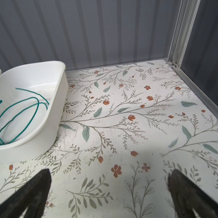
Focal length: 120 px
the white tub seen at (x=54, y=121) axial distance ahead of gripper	126 mm.
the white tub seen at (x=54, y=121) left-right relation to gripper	Left.
